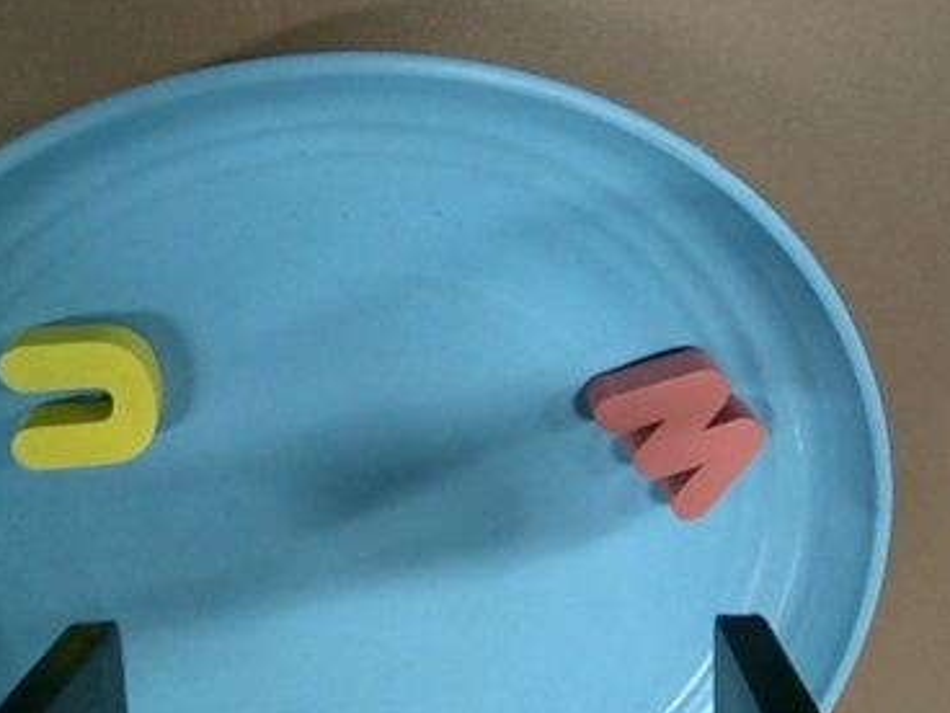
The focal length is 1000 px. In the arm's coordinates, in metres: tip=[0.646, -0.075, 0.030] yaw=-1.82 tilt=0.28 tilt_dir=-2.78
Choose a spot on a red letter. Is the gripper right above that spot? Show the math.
Red letter: pixel (680, 430)
Where the gripper would land: (403, 521)
Offset right in the picture ≈ 0.052 m
Offset up in the picture ≈ 0.019 m
Picture right, in the arm's axes = (cos(yaw), sin(yaw)) = (cos(-1.82), sin(-1.82)) = (-0.247, -0.969)
Picture up, in the arm's axes = (-sin(yaw), cos(yaw)) = (0.969, -0.247)
Move = offset right * picture right + offset up * picture up = 0.052 * (-0.247, -0.969) + 0.019 * (0.969, -0.247) = (0.006, -0.055) m
Goal = tip + move = (0.646, -0.075) + (0.006, -0.055) = (0.652, -0.130) m
Length of the move = sqrt(0.006^2 + (-0.055)^2) = 0.055 m
Lined up (within 0.02 m)? 0.055 >= 0.02, so no
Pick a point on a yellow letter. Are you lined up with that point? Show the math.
Yellow letter: pixel (86, 396)
Where the gripper would land: (403, 521)
Offset right in the picture ≈ -0.053 m
Offset up in the picture ≈ 0.033 m
Picture right, in the arm's axes = (cos(yaw), sin(yaw)) = (cos(-1.82), sin(-1.82)) = (-0.247, -0.969)
Picture up, in the arm's axes = (-sin(yaw), cos(yaw)) = (0.969, -0.247)
Move = offset right * picture right + offset up * picture up = -0.053 * (-0.247, -0.969) + 0.033 * (0.969, -0.247) = (0.045, 0.043) m
Goal = tip + move = (0.646, -0.075) + (0.045, 0.043) = (0.691, -0.032) m
Length of the move = sqrt(0.045^2 + 0.043^2) = 0.062 m
Lined up (within 0.02 m)? 0.062 >= 0.02, so no
